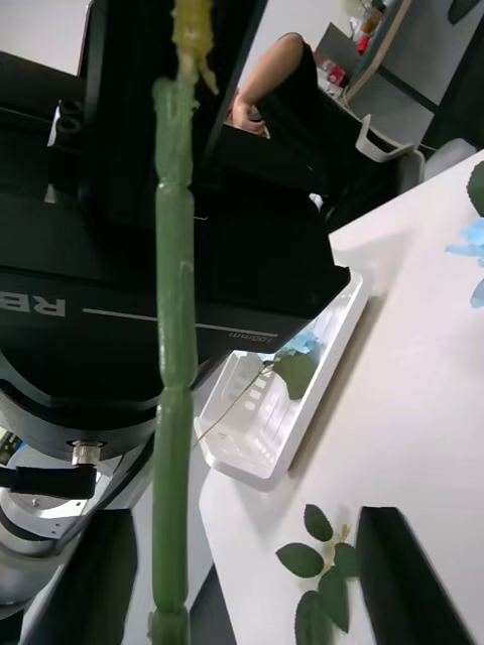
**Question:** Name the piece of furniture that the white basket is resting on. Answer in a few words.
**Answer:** A white table

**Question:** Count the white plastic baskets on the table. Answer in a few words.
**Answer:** One basket

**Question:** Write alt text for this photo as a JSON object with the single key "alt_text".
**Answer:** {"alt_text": "A green plant stem held up close in front of black robotic equipment, with a white basket, green leaves and blue petals on a white table and a seated person in the background."}

**Question:** distance from camera to the stem near (172, 402) in inches? Return JSON.
**Answer:** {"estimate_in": 2.8}

